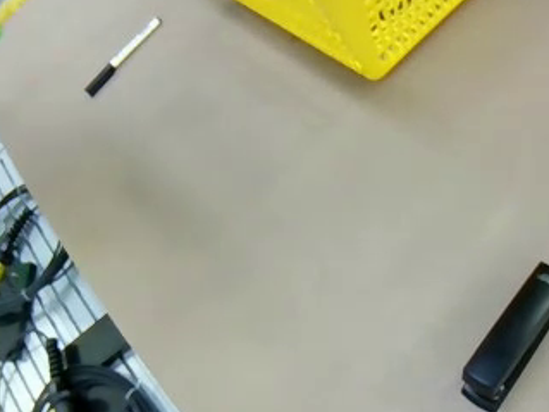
### Need to know the nearer one: point [98, 376] or point [499, 142].
Point [499, 142].

### depth from camera for point [326, 324]
559 millimeters.

### In this picture, how far from the camera is point [320, 93]?
679 millimeters.

### Point [198, 340] and point [219, 71]: which is further from the camera?
Point [219, 71].

### what depth is point [271, 192] at
656 millimeters.

### Can you estimate how far point [219, 71] is from point [98, 376]?
396 millimeters.

